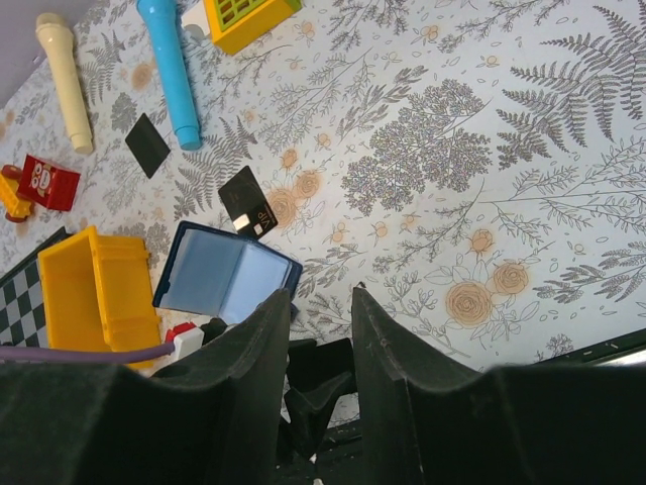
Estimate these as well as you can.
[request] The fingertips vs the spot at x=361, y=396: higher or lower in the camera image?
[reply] In the camera image, the fingertips appear higher than the spot at x=361, y=396.
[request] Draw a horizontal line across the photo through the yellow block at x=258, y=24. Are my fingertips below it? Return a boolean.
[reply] True.
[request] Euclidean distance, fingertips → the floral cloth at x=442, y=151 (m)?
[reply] approx 0.266 m
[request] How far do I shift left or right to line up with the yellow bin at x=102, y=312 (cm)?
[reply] Roughly 25.2 cm to the left for the yellow bin at x=102, y=312.
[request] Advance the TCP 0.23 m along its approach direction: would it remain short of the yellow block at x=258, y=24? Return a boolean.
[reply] true
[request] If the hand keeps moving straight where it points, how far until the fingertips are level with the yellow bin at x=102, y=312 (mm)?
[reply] The yellow bin at x=102, y=312 is 152 mm ahead.
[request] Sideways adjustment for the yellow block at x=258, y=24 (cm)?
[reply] For the yellow block at x=258, y=24: 7.3 cm to the left.
